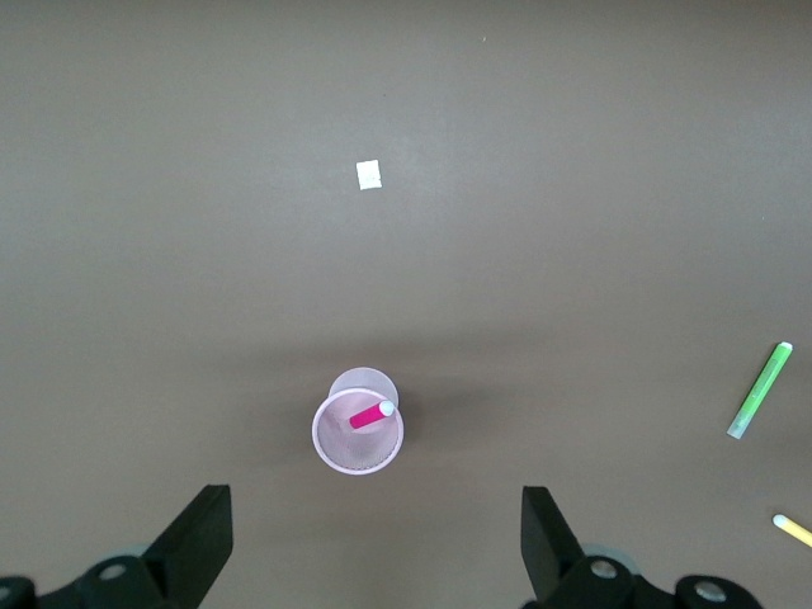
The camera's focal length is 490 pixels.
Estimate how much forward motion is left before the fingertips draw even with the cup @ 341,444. About 355 millimetres.
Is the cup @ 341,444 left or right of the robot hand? Looks like left.
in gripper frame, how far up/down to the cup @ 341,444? It's 114 millimetres down.
